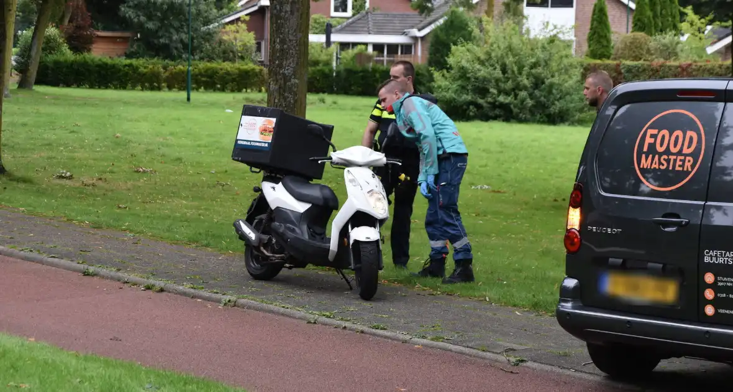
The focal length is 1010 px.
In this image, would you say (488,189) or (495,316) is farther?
(488,189)

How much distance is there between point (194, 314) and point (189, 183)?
10345 millimetres

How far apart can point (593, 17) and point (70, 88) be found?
27.5m

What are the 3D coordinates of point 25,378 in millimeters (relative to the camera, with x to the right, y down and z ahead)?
(-1736, 926, 5129)

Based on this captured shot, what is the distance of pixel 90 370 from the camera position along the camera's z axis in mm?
5379

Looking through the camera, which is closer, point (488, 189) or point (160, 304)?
point (160, 304)

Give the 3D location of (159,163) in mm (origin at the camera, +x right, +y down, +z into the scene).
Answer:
(-4200, -661, 20406)

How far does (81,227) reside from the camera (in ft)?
38.4

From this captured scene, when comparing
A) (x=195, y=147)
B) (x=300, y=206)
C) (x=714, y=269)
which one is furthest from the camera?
(x=195, y=147)

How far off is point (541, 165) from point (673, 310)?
17.9 meters

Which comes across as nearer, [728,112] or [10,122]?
[728,112]

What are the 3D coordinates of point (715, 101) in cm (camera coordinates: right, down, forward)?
(186, -50, 536)

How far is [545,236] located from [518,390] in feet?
27.3

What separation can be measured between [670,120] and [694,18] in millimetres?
10879

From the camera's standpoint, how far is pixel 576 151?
86.5 feet

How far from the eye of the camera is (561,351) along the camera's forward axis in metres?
6.83

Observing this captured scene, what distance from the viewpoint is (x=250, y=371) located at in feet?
19.8

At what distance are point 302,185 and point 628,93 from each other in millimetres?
3915

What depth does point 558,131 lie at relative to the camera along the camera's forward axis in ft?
110

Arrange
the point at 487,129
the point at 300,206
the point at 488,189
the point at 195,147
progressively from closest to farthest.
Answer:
the point at 300,206 → the point at 488,189 → the point at 195,147 → the point at 487,129

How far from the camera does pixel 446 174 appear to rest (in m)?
8.95

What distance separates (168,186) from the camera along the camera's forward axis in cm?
1717

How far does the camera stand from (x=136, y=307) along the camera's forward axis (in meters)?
7.74
